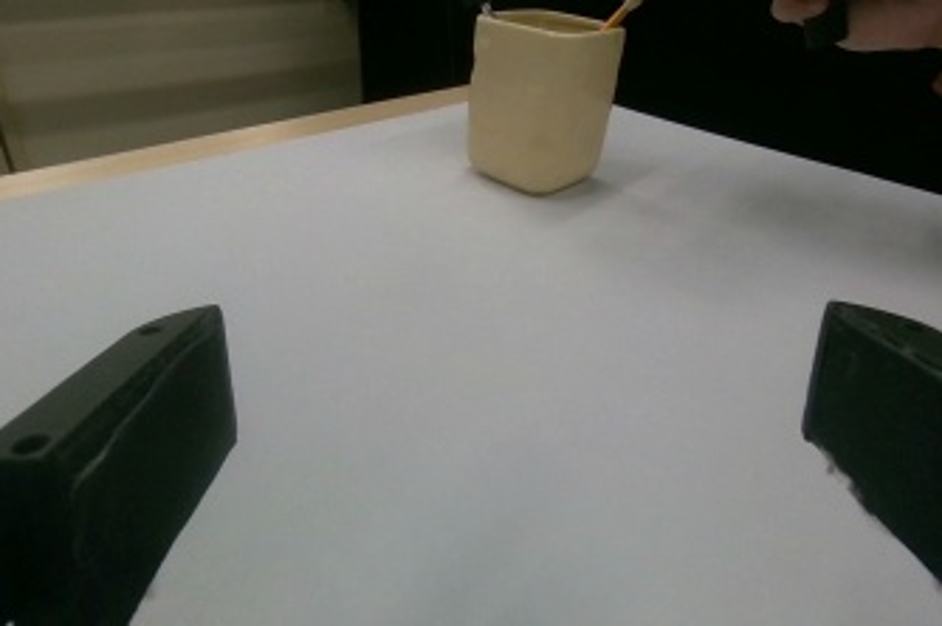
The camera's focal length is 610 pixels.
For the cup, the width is 3.9 in.
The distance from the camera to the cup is 14.9 in.
